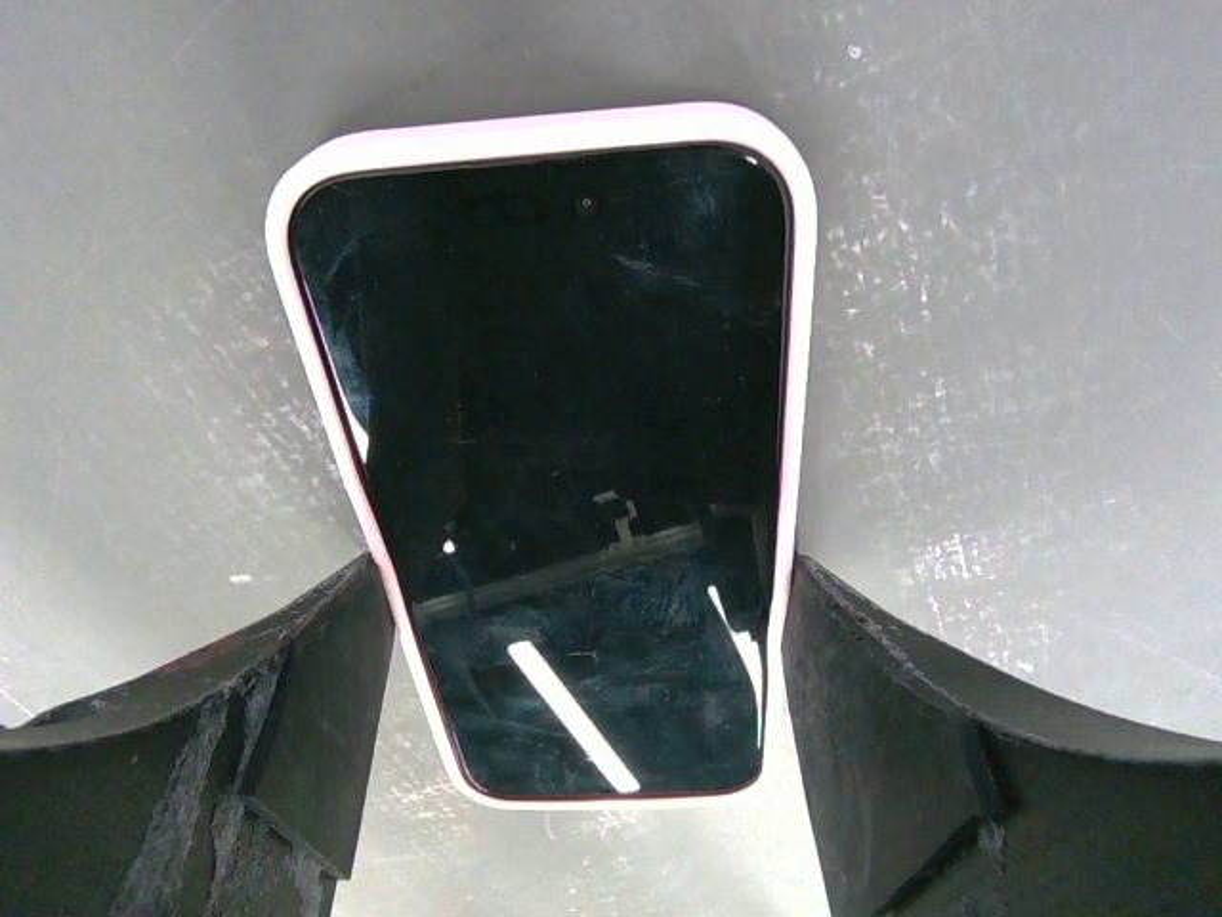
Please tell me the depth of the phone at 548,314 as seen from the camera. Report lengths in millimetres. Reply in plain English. The phone at 548,314 sits 107 mm from the camera.
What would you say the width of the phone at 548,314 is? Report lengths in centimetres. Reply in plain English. The width of the phone at 548,314 is 7.6 cm.
